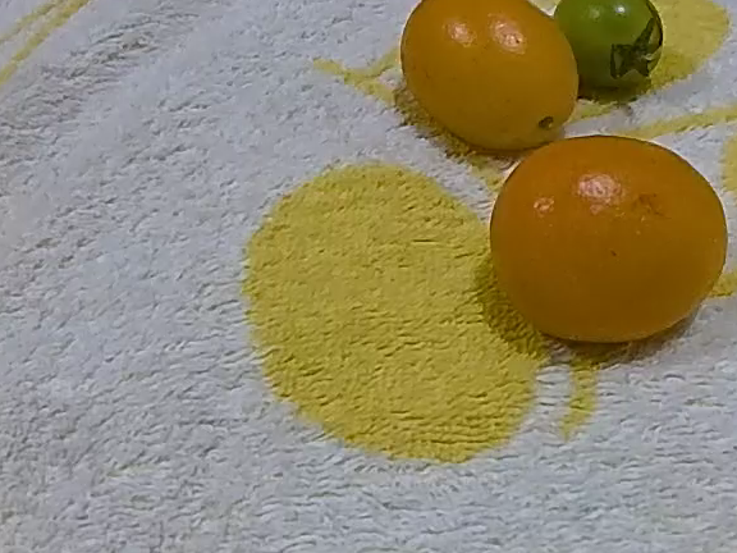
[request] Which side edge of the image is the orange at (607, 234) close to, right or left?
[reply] Right.
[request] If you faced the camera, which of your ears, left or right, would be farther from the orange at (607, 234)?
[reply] Right.
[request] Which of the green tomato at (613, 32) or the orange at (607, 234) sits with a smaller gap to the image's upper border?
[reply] The green tomato.
